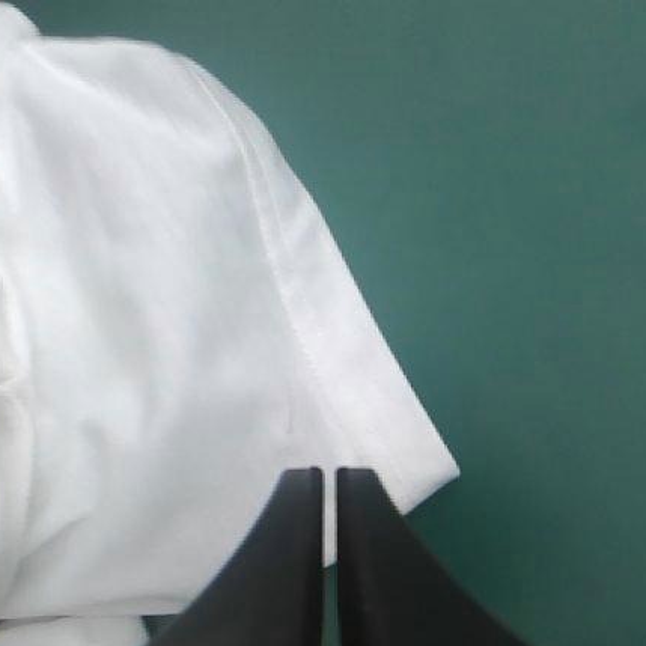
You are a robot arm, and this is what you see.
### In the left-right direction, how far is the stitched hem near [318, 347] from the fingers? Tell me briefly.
Estimate: 0.1cm to the left.

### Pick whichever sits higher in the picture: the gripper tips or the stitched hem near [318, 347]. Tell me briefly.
In the picture, the stitched hem near [318, 347] appears higher than the gripper tips.

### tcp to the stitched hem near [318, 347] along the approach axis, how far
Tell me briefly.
Around 9.2cm forward.

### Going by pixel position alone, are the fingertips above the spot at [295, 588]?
Yes.

